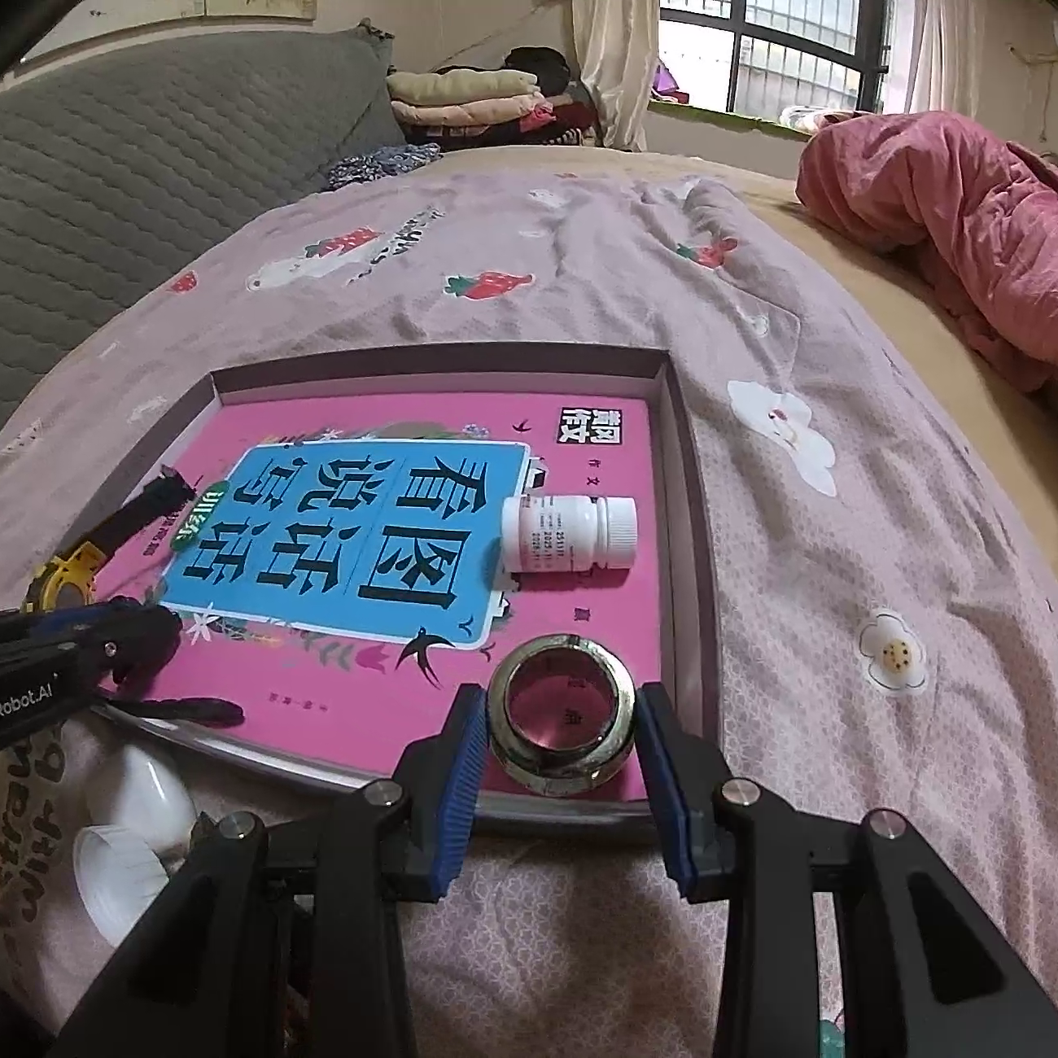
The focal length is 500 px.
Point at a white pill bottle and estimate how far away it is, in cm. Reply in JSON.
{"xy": [548, 534], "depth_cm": 16.6}
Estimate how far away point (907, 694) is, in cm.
15.3
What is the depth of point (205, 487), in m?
0.225
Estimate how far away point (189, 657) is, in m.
0.157
